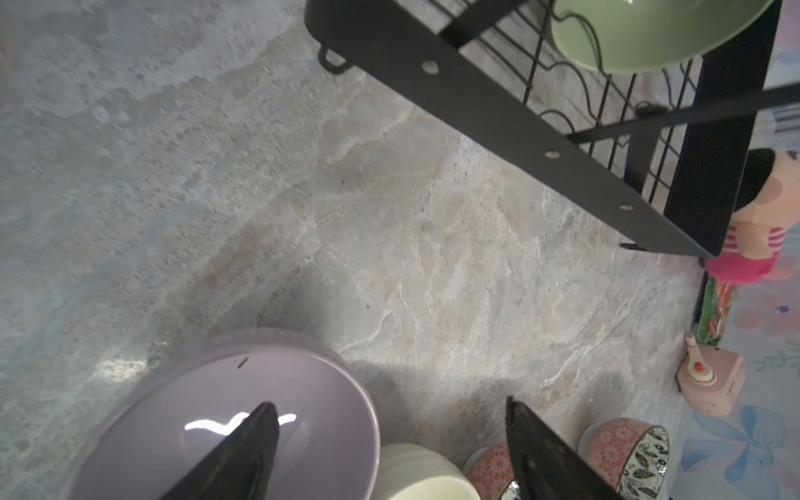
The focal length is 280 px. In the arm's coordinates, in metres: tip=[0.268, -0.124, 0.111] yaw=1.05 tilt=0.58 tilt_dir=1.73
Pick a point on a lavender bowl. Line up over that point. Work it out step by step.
Lavender bowl: at (207, 433)
Spot straight below the gripper: (325, 321)
Offset right in the picture: about -0.069 m
Offset up in the picture: about -0.051 m
Picture right, in the arm's axes = (cos(yaw), sin(yaw)) = (cos(1.05), sin(1.05)) = (0.498, 0.867)
Picture up, in the arm's axes = (-sin(yaw), cos(yaw)) = (-0.867, 0.498)
Move = offset right * picture right + offset up * picture up = -0.069 * (0.498, 0.867) + (-0.051) * (-0.867, 0.498) = (0.010, -0.085) m
Goal = tip + move = (0.268, -0.124) + (0.010, -0.085) = (0.278, -0.209) m
Length of the move = sqrt(0.010^2 + (-0.085)^2) = 0.086 m
Lined up to begin with (within 0.02 m)? 0.086 >= 0.02, so no
